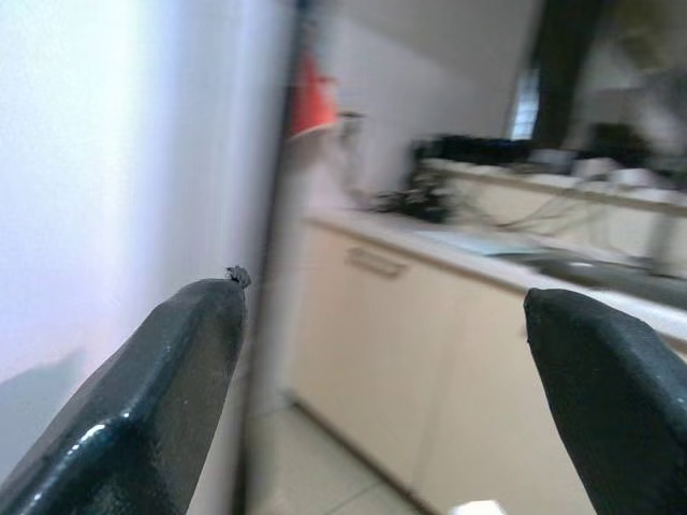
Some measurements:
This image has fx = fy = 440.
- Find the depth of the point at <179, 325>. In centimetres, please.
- approximately 7.1 cm
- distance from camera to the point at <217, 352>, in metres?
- approximately 0.082 m
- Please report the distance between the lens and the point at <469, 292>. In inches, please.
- approximately 35.1 in
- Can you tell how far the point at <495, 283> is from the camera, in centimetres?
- approximately 87.2 cm
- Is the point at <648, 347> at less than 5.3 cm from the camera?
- no
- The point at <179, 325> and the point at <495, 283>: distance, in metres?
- approximately 0.866 m
